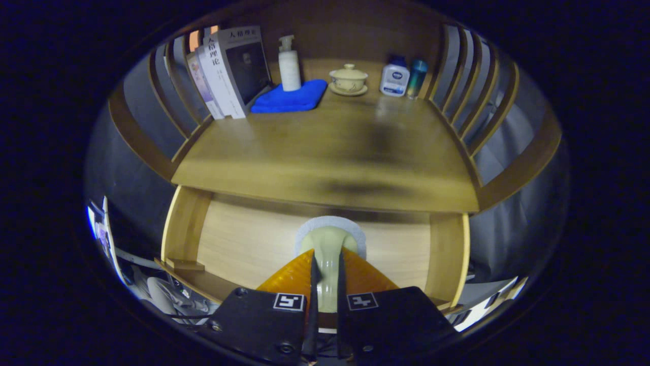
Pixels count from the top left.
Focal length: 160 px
### Depth estimate for the teal can at (417, 77), please.
a) 165 mm b) 264 mm
b) 264 mm

### Depth estimate for the folded blue cloth at (292, 99), please.
a) 273 mm b) 159 mm c) 468 mm d) 802 mm
a) 273 mm

### Depth estimate for the lidded cup at (348, 79), please.
a) 266 mm b) 76 mm c) 497 mm d) 143 mm
a) 266 mm

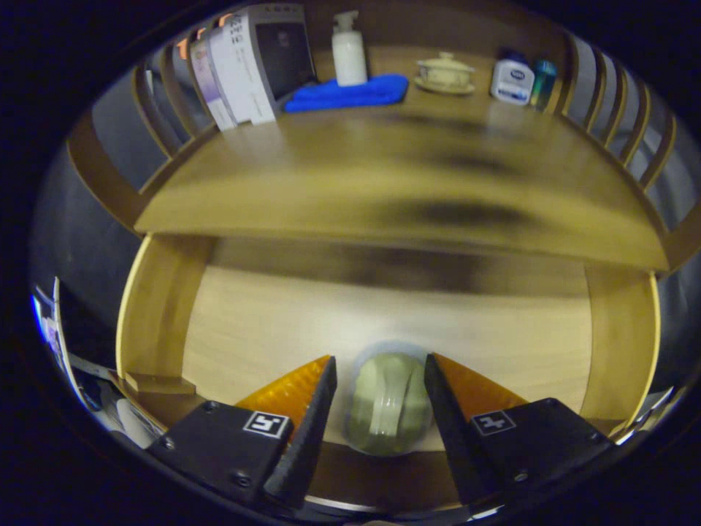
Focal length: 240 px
### Depth estimate for the countertop at (405, 191), please.
a) 15 mm b) 31 mm c) 126 mm d) 62 mm
c) 126 mm

### Depth estimate for the folded blue cloth at (346, 93), please.
a) 95 mm b) 938 mm c) 203 mm d) 436 mm
c) 203 mm

### Depth estimate for the spot at pixel (412, 173), please.
a) 133 mm b) 64 mm
a) 133 mm

